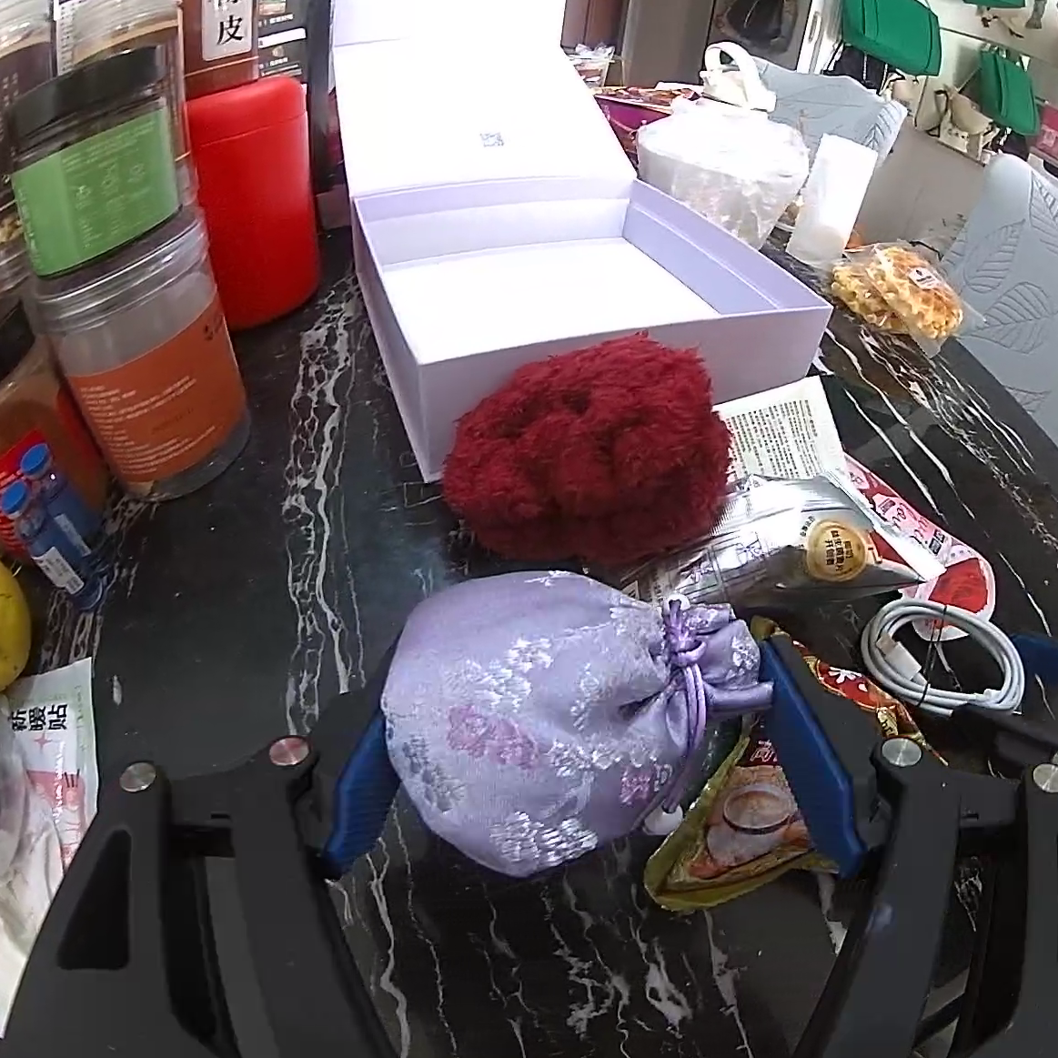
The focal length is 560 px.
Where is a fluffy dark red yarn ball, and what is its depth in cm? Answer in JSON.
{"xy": [599, 457], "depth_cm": 15.5}
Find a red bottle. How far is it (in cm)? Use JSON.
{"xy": [250, 133], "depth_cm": 21.6}
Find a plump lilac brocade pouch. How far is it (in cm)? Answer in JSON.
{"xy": [548, 708], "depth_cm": 8.2}
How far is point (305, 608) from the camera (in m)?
0.183
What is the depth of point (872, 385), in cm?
33.6
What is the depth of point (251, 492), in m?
0.214
